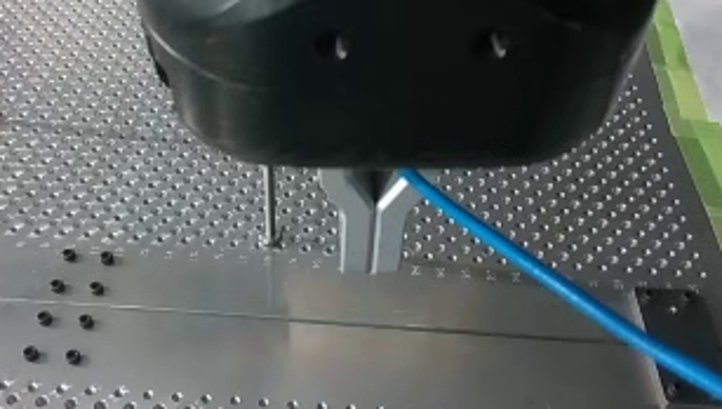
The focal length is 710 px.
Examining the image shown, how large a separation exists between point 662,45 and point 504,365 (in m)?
0.47

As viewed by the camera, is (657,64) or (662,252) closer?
(662,252)

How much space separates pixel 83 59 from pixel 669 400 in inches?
24.37

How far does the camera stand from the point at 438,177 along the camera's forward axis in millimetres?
653

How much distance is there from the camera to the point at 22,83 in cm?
70.0

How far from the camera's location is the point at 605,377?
0.53 metres

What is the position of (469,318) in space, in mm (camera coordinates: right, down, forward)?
(82, 87, 550)

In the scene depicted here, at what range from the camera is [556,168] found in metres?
0.67

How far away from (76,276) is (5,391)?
103 mm

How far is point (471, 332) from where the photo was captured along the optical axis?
0.54m

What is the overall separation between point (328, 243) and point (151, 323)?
15.5 cm

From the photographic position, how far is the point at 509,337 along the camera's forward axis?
0.54m

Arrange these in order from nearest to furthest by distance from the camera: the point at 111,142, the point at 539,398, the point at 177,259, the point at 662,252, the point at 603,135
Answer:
the point at 539,398 < the point at 177,259 < the point at 662,252 < the point at 111,142 < the point at 603,135

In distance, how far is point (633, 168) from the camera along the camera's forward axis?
2.229 feet

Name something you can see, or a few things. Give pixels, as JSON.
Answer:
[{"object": "blue cable", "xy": [563, 290]}]

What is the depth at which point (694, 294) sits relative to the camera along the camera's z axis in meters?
0.58

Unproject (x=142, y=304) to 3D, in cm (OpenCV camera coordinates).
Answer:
(-16.6, 7.6, 53.5)

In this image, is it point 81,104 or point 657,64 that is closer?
point 81,104
